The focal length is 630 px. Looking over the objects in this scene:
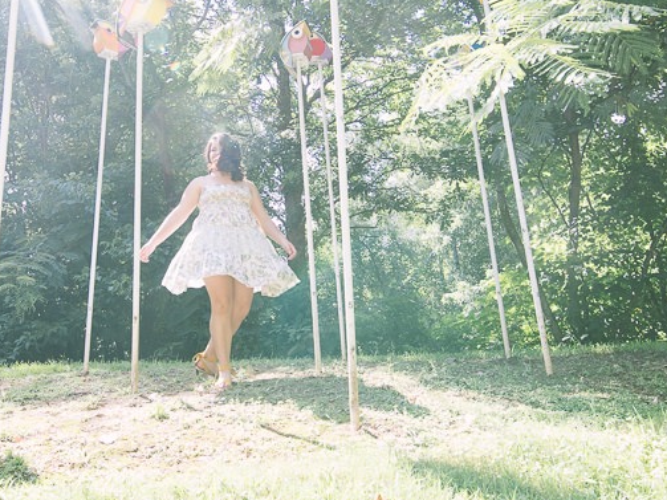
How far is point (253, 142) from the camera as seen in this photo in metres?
9.76

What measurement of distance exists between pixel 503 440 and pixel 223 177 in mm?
2599

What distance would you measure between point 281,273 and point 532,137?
101 inches

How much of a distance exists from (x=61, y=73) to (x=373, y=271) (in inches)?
255

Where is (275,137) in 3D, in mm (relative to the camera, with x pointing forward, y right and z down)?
(9940, -958, -1821)

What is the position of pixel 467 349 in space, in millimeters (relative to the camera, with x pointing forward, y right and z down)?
(10424, 2013, 1489)

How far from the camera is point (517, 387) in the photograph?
4531mm

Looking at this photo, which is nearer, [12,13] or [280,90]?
[12,13]

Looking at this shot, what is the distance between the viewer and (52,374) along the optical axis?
5655 mm

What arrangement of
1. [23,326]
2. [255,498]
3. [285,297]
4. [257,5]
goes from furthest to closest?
[285,297] > [23,326] > [257,5] > [255,498]

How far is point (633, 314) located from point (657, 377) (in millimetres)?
4211

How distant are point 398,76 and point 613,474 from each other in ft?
26.5

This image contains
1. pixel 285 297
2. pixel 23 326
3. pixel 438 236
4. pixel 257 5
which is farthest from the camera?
pixel 438 236

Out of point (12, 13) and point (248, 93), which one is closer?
point (12, 13)

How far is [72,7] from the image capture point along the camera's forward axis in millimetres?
9640

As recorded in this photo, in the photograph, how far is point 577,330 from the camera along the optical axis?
27.5 ft

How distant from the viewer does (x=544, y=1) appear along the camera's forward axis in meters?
2.82

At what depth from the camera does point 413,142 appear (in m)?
9.96

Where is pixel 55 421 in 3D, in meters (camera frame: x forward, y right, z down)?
(3.65, -1.64, 0.99)

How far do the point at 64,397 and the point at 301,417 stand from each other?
1.92 metres

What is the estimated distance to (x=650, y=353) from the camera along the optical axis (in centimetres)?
595

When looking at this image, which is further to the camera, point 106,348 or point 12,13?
point 106,348

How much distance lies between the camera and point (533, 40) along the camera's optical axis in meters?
2.49
